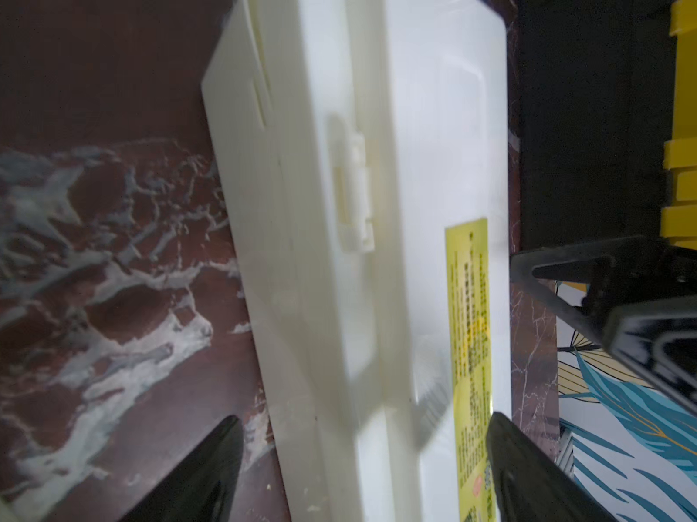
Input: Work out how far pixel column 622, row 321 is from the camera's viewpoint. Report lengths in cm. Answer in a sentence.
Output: Along the camera's viewing axis, pixel column 622, row 321 is 9.1cm out.
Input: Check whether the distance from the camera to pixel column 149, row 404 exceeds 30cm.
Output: No
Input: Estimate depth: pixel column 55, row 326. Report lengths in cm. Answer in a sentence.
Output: The distance from the camera to pixel column 55, row 326 is 11.1cm.
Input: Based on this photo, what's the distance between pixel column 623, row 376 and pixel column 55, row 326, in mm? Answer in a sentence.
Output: The 3D distance between pixel column 623, row 376 and pixel column 55, row 326 comes to 683mm.
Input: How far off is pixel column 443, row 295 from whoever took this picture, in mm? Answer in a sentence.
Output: The estimated depth of pixel column 443, row 295 from the camera is 94mm.
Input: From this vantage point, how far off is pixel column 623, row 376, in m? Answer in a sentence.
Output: The range from the camera to pixel column 623, row 376 is 0.463m.
